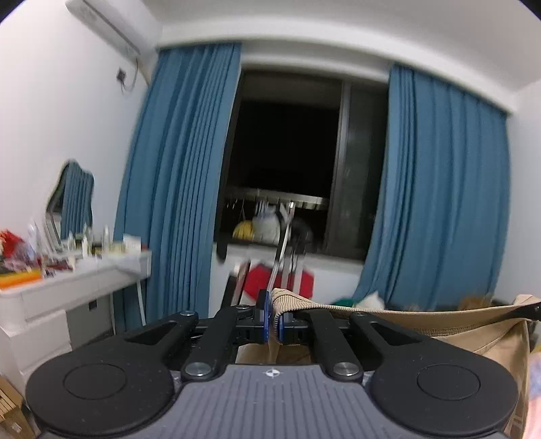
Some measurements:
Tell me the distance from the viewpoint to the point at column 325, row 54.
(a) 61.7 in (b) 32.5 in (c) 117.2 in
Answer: a
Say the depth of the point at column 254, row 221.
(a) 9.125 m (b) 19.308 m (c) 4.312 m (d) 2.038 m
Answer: d
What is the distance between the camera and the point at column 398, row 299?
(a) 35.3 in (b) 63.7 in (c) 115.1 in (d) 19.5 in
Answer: b
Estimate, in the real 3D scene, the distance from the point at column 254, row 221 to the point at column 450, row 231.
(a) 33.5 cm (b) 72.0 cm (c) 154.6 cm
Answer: c
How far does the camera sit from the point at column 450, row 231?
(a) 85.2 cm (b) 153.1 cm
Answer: b
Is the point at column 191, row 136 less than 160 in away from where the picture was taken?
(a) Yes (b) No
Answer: a
